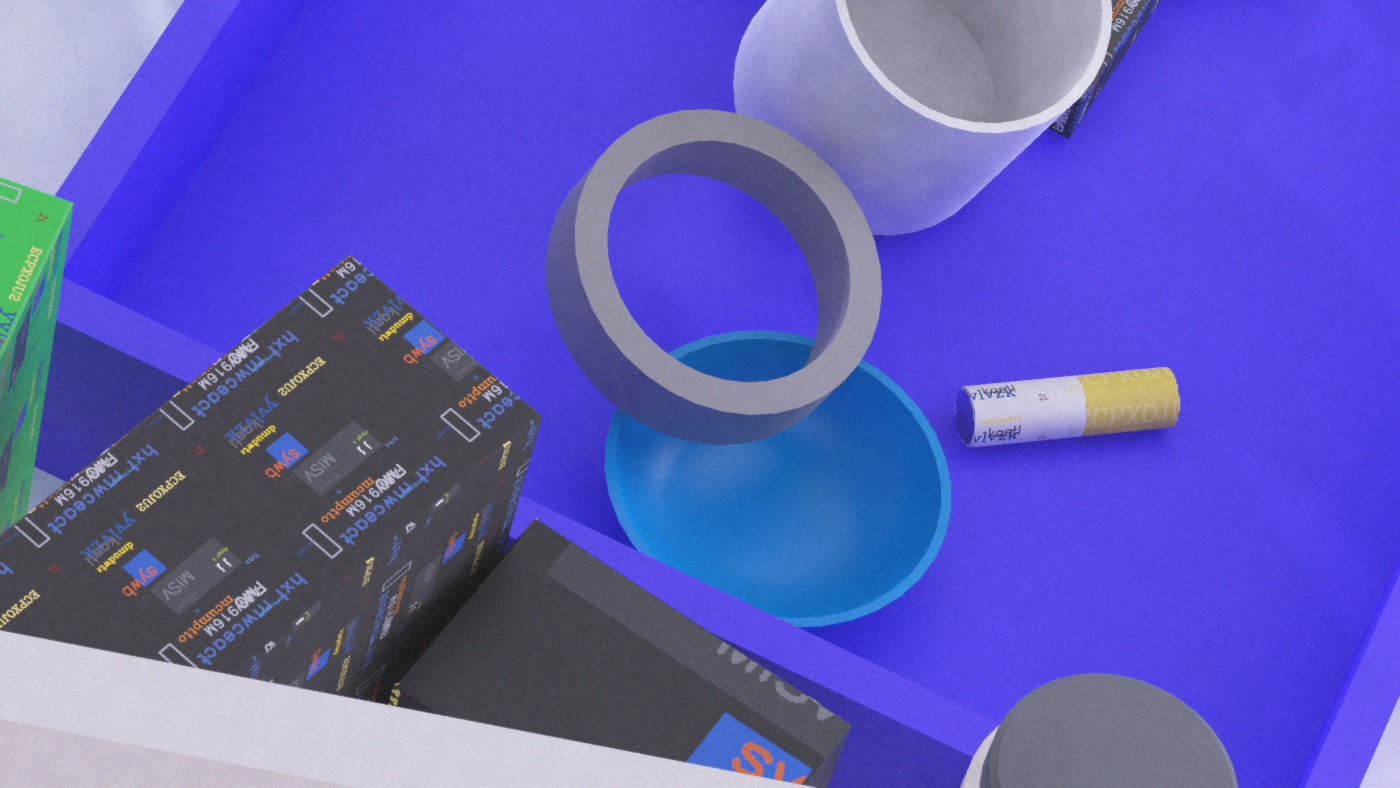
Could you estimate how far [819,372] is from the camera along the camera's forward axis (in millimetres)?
1643

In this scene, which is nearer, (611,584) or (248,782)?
(248,782)

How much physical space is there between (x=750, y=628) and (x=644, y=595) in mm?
112

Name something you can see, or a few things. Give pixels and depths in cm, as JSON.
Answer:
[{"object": "bowl", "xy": [789, 493], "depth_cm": 167.3}]

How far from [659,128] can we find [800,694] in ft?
0.855

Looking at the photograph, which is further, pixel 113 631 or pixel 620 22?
pixel 620 22

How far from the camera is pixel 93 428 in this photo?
1612 mm

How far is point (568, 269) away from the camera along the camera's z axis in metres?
1.632

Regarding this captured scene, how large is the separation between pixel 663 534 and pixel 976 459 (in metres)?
0.104

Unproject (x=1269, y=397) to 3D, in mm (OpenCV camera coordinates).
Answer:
(173, 1, 1729)

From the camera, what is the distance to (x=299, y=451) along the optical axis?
4.602 ft

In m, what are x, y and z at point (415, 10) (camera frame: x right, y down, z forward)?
(-0.088, -0.118, 1.753)

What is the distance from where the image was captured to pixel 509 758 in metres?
1.133

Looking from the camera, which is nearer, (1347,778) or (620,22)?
(1347,778)

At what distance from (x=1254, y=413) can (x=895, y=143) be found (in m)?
0.149

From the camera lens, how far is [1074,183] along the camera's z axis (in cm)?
176.1

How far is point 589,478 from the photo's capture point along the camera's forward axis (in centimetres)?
166.8

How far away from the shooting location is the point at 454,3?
175.7cm
